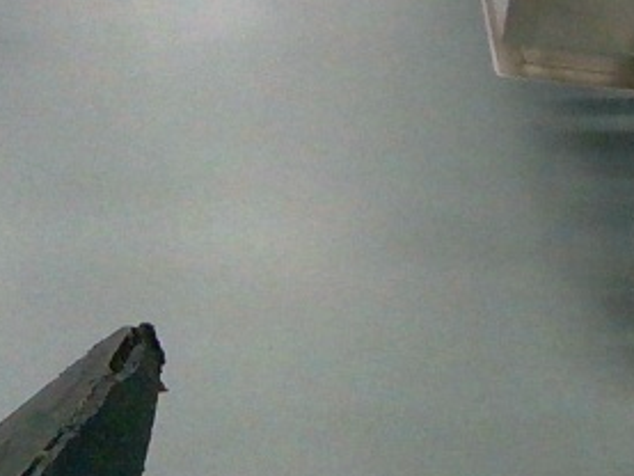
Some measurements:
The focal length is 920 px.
Q: How far does the camera sit from pixel (140, 296)? Use a full sentence.
A: Pixel (140, 296) lies at roughly 1016 mm from the camera.
Q: What's the depth to pixel (621, 351)? Use a full sentence.
A: Pixel (621, 351) has a depth from the camera of 887 mm.
Q: Which is closest to the camera between pixel (612, 310) and pixel (632, 456)? Use a full sentence.
A: In the comparison between pixel (612, 310) and pixel (632, 456), the closer to the camera is pixel (632, 456).
Q: Check whether the distance from the camera to pixel (612, 351) exceeds 1300 mm. (Y/N)
A: N.
